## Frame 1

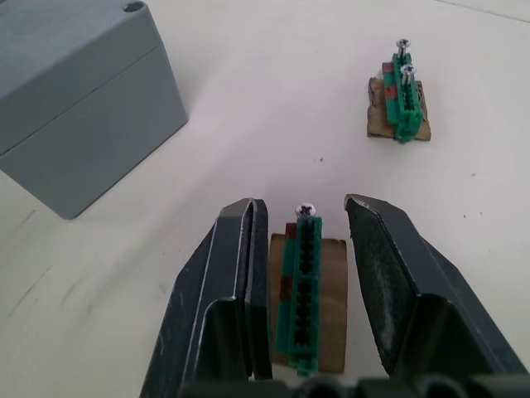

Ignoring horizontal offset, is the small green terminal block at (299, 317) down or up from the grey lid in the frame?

down

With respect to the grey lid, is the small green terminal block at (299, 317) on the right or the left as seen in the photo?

right

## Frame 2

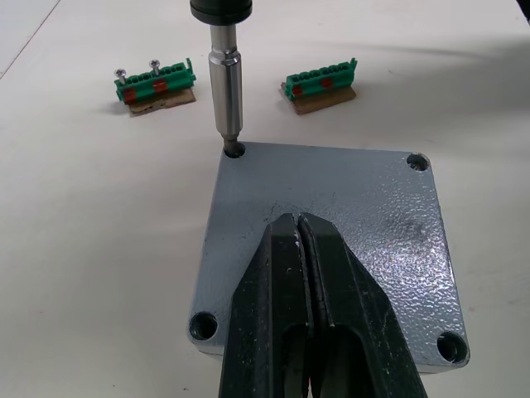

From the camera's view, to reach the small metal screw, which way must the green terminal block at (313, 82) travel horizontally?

left

